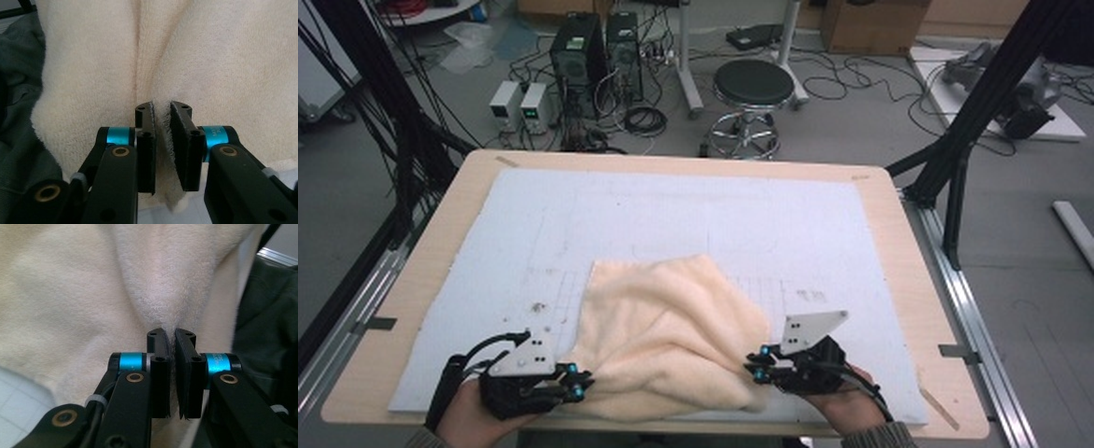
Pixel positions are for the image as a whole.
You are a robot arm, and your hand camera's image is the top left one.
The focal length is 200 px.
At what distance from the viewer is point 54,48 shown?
14.8cm

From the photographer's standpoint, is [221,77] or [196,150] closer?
[196,150]

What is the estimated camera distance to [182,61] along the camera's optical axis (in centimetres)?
13.3

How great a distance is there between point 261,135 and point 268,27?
0.089 m

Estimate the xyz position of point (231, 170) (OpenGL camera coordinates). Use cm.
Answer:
(2.5, -1.8, -6.2)

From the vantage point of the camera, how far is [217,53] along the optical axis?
0.503ft

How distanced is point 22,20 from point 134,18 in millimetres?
269

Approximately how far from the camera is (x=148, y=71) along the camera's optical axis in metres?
0.146

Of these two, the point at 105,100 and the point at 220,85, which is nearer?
the point at 105,100

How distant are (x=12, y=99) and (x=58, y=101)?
0.180 metres

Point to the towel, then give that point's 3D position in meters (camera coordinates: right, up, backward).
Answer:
(245,70), at (0.078, 0.034, -0.167)

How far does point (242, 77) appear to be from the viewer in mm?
167

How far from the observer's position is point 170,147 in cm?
11.5

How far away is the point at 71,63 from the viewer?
135 mm

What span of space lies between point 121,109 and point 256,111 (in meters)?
0.110

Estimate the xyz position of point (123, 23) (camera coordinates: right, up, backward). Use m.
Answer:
(-0.019, 0.065, -0.147)

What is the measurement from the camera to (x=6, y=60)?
10.91 inches

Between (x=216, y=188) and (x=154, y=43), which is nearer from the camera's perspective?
(x=216, y=188)
